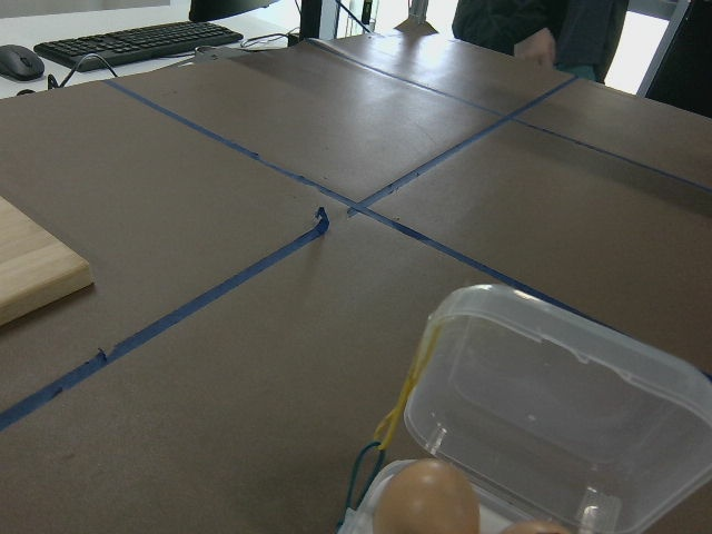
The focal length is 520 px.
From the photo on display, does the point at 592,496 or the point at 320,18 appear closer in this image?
the point at 592,496

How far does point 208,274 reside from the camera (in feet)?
1.255

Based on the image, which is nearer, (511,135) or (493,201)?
(493,201)

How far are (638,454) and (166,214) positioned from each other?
1.242 ft

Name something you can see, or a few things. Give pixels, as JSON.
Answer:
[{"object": "yellow string", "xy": [408, 384]}]

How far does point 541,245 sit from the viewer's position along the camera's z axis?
0.491m

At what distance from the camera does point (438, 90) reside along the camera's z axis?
0.841 metres

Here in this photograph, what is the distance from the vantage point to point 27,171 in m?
0.458

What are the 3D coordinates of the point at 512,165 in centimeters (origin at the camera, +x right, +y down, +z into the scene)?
(19.2, -12.9, 63.8)

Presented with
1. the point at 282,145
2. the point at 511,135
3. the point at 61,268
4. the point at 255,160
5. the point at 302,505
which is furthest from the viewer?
the point at 511,135

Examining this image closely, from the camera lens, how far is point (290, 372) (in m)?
0.320

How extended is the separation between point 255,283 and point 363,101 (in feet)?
1.461

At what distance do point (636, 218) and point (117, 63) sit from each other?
0.929 m

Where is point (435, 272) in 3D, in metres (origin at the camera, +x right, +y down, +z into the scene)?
(0.065, 0.002, 0.429)

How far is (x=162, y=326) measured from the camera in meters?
0.333

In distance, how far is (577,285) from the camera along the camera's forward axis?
1.462 feet

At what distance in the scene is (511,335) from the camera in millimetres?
175

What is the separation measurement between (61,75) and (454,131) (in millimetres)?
683
